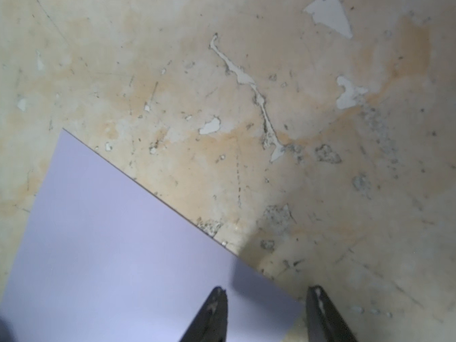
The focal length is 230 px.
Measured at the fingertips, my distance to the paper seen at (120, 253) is 0.078 metres.
